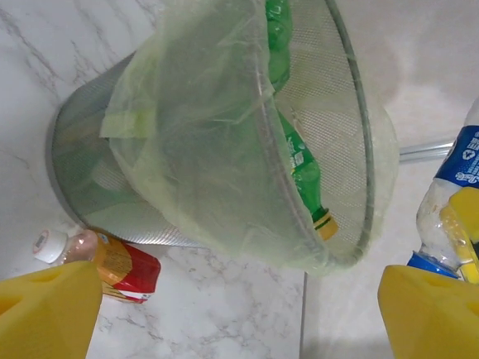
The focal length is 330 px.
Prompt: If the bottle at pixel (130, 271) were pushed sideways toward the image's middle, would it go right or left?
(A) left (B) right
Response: B

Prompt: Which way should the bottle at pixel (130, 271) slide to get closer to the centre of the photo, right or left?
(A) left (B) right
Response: B

